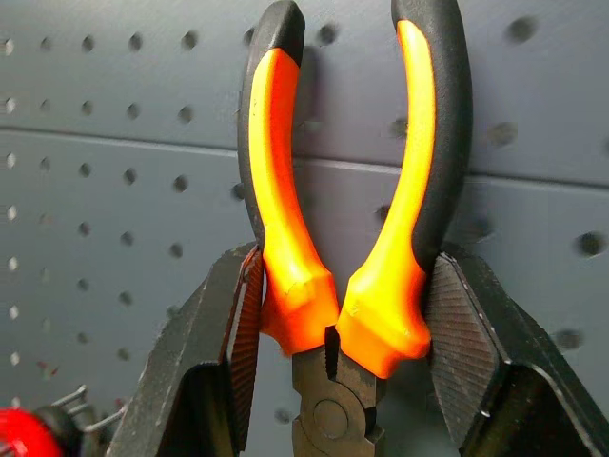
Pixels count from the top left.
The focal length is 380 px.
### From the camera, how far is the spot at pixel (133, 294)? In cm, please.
14.8 cm

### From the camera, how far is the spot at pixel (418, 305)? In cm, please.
8.3 cm

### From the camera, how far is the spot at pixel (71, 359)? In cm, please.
16.6 cm

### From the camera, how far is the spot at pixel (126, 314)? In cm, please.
15.1 cm

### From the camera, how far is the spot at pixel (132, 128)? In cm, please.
13.8 cm

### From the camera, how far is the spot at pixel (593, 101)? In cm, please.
8.9 cm

